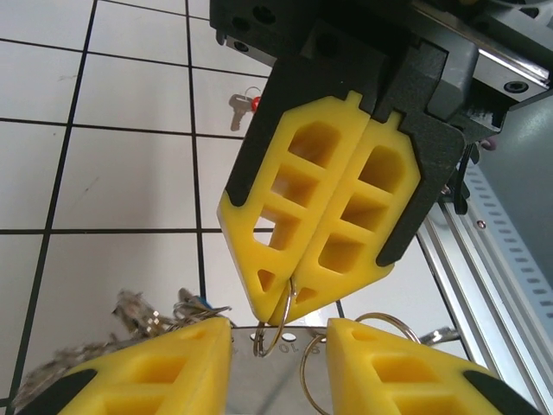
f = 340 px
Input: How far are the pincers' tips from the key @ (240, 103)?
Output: 29.7 cm
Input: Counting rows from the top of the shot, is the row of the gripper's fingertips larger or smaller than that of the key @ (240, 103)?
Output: larger
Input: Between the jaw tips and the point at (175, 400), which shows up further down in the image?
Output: the point at (175, 400)
